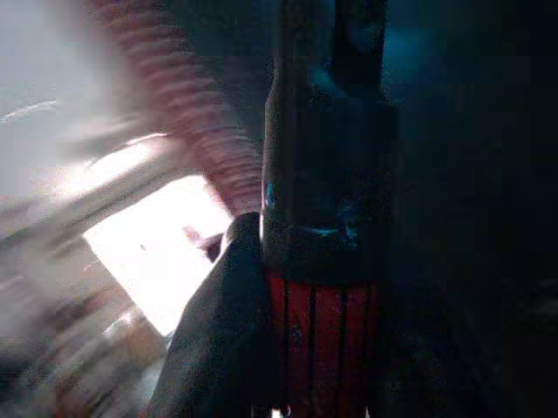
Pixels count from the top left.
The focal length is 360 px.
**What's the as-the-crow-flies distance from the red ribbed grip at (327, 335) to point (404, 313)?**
13 mm

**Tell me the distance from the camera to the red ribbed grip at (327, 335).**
61 mm

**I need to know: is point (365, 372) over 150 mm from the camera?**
no

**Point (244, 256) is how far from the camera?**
69 mm

